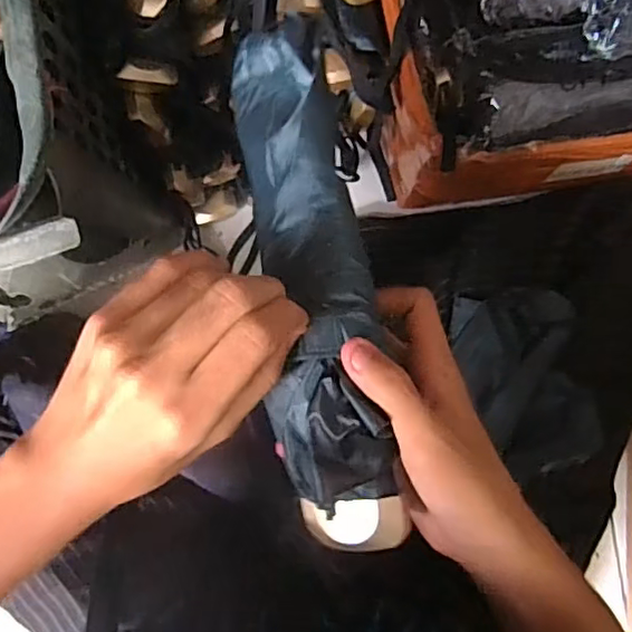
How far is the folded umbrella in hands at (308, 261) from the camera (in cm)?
29.9
